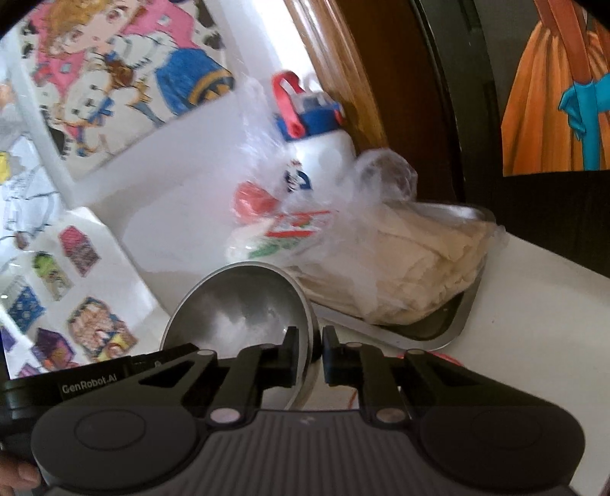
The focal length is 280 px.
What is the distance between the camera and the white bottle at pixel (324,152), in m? Around 0.331 meters.
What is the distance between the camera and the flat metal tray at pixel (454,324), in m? Around 0.211 meters.
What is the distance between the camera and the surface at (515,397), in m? Around 0.053 meters.
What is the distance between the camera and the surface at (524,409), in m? Around 0.047 meters.
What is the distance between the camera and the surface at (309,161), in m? Around 0.333 meters.
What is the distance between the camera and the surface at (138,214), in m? Around 0.311 meters.
